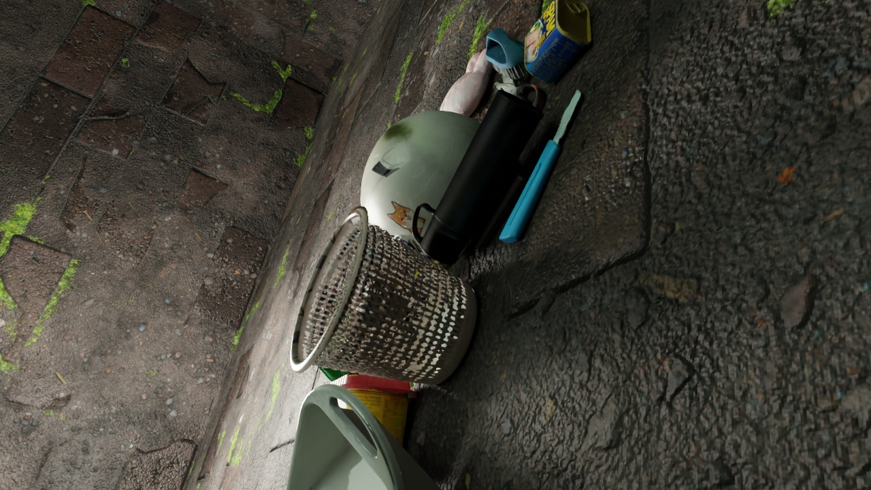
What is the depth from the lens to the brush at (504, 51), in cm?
100.7
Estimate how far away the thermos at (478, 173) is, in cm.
85.3
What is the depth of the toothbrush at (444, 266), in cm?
98.1
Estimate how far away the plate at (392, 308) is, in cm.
101.5
